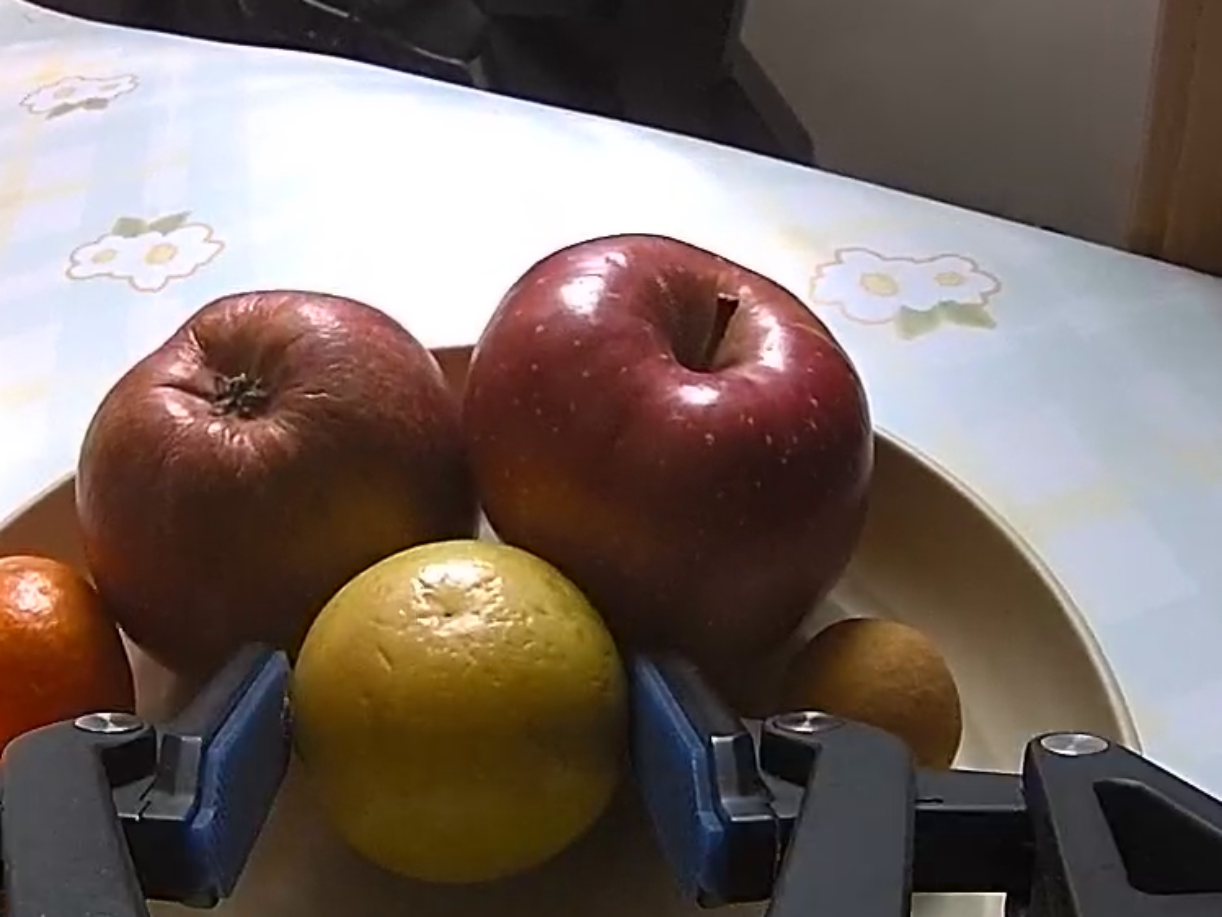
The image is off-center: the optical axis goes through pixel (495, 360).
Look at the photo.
Operator: Provide the 3D position vector of the large yellow citrus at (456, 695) in the camera's frame, axes x right, y up, z backward, in millimeters.
Robot: (-1, -35, -137)
